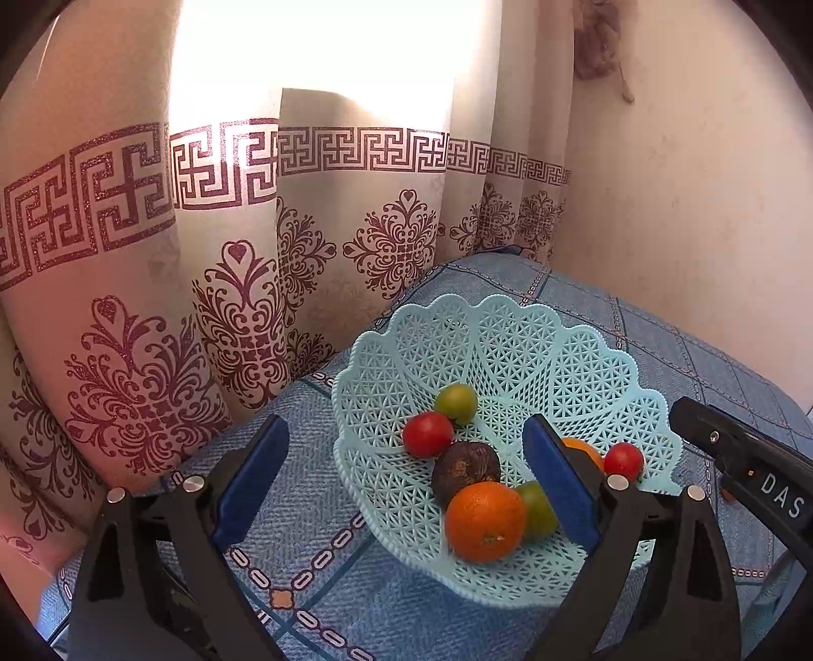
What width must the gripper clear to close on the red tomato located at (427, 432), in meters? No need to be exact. Somewhere near 0.03 m.
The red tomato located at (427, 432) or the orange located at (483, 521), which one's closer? The orange is nearer the lens.
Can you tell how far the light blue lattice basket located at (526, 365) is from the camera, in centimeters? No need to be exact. It's 24 cm away.
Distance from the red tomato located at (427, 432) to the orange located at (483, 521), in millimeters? Approximately 68 mm.
